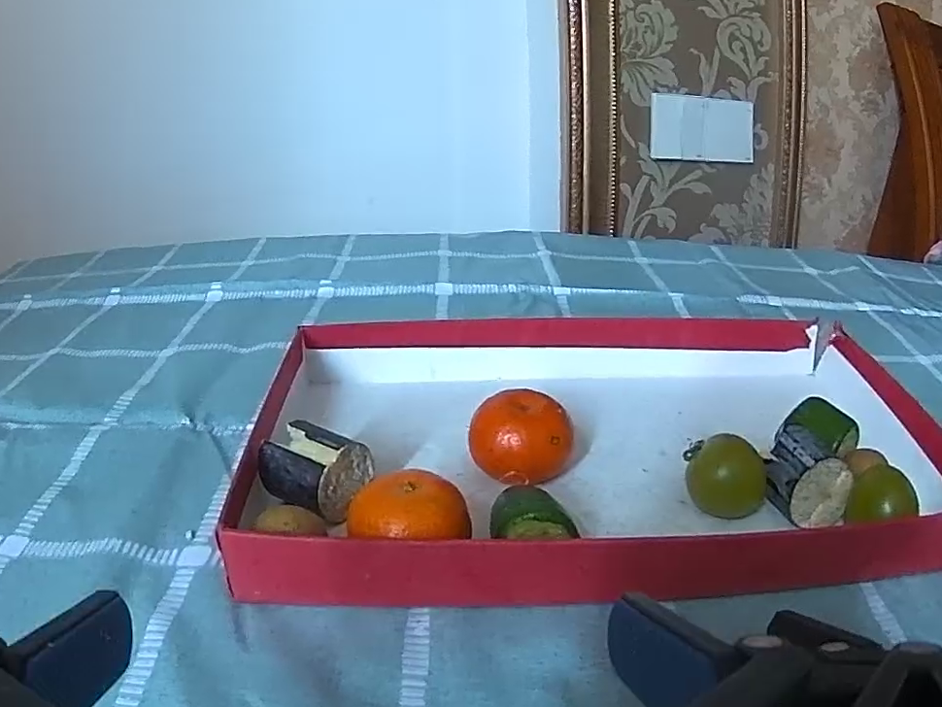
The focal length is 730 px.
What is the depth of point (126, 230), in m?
0.868
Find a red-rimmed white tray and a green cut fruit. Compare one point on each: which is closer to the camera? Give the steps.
Red-rimmed white tray: at (641, 387), depth ≈ 37.4 cm
Green cut fruit: at (522, 510), depth ≈ 24.7 cm
Depths: 24.7 < 37.4
Closer to the camera: green cut fruit
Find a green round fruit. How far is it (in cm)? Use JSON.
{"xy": [727, 479], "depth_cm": 26.3}
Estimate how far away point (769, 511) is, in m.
0.274
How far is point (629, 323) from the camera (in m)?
0.380
